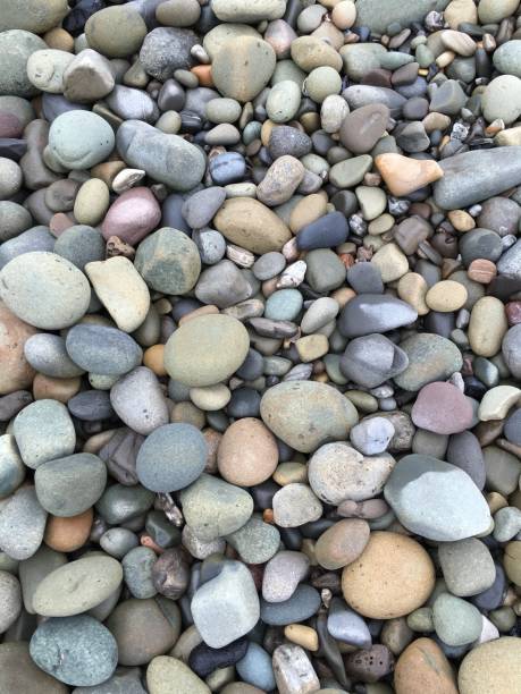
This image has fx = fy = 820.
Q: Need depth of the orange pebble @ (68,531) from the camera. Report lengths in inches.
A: ~23.9 in
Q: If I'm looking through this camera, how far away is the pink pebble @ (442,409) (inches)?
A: ~24.4 in
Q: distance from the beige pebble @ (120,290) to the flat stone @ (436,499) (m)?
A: ~0.287 m
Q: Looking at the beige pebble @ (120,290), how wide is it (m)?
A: ~0.037 m
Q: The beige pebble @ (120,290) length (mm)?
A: ~58 mm
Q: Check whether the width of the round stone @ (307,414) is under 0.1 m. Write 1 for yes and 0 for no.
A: 1
